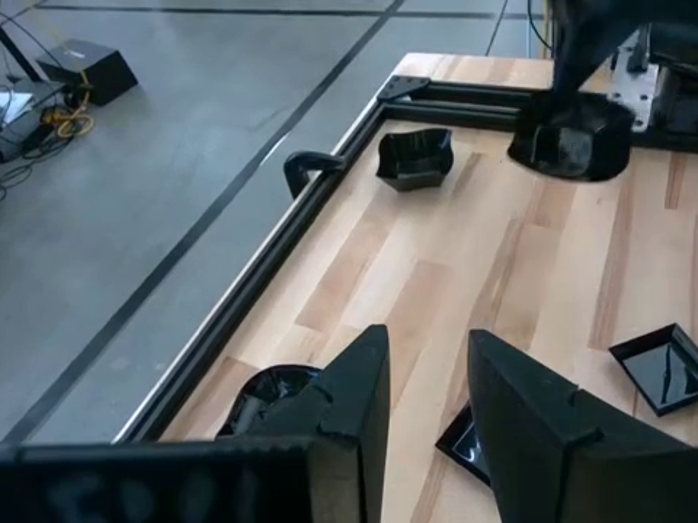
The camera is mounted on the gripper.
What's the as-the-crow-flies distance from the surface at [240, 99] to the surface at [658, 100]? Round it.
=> Roughly 2.4 m
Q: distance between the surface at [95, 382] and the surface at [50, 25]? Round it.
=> Roughly 3.4 m
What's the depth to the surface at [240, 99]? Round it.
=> Roughly 2.6 m
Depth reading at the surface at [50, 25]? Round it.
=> Roughly 3.7 m
